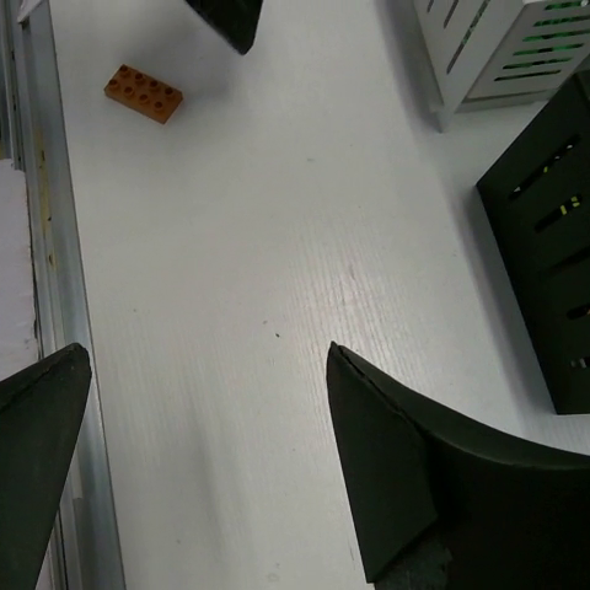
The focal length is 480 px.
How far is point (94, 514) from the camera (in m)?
0.342
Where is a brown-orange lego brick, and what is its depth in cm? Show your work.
Pixel: (133, 89)
Opposite edges: (112, 78), (175, 109)
Apparent span = √((175 - 112)² + (109 - 78)²) = 70 px
Actual span ≈ 6.4 cm
Depth = focal length · actual span / apparent span = 480 · 6.4 / 70 = 43.9 cm
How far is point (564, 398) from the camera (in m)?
0.331
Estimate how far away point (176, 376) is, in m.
0.364
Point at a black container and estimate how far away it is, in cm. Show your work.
Pixel: (551, 193)
Opposite edges: (549, 101), (549, 391)
Apparent span = 391 - 101 = 290 px
Actual span ≈ 19.8 cm
Depth = focal length · actual span / apparent span = 480 · 19.8 / 290 = 32.8 cm
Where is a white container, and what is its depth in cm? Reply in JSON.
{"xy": [499, 52], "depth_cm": 32.4}
